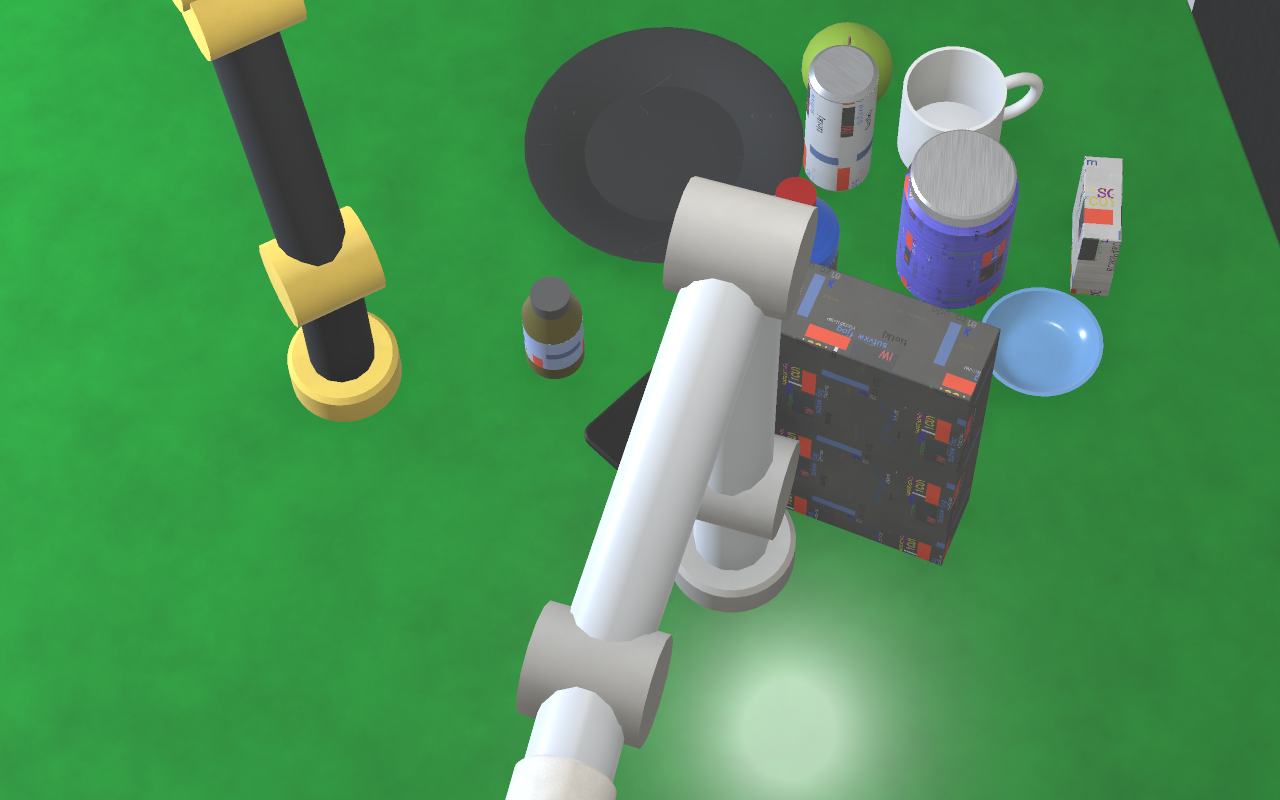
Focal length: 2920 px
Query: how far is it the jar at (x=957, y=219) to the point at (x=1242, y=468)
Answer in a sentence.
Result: The estimated distance from the point at (x=1242, y=468) to the jar at (x=957, y=219) is 1.0ft.
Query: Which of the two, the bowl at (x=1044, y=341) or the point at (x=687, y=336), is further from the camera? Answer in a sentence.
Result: In terms of distance to the camera, between the bowl at (x=1044, y=341) and the point at (x=687, y=336) the larger belongs to the bowl at (x=1044, y=341).
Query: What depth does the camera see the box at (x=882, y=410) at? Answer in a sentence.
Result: The distance from the camera to the box at (x=882, y=410) is 6.5ft.
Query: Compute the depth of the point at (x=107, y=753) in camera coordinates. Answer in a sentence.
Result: From where the picture was taken, the point at (x=107, y=753) is about 6.9ft away.
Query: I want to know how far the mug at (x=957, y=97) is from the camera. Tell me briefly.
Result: The mug at (x=957, y=97) lies at roughly 7.7ft from the camera.
